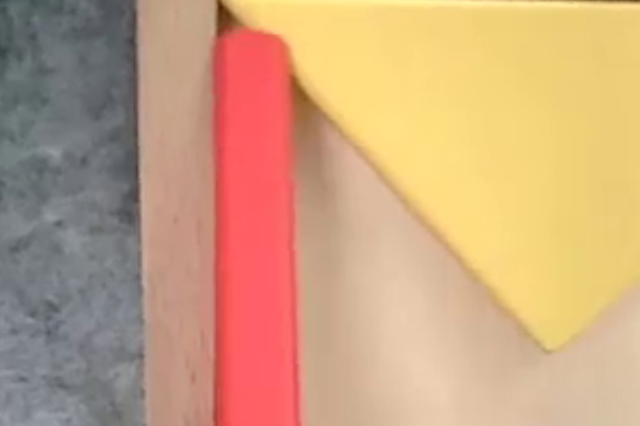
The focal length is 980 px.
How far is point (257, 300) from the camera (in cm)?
12.1
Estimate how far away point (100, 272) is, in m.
0.143
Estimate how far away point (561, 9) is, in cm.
13.6
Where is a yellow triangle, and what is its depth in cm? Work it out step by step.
Pixel: (561, 136)
Edge pixels: (561, 345), (572, 1)
Size in the image = sqrt((572 - 561)^2 + (345 - 1)^2) = 344 px
True size ≈ 5.0 cm
Distance from the camera = focal length * true size / size in the image = 980 * 5.0 / 344 = 14.2 cm
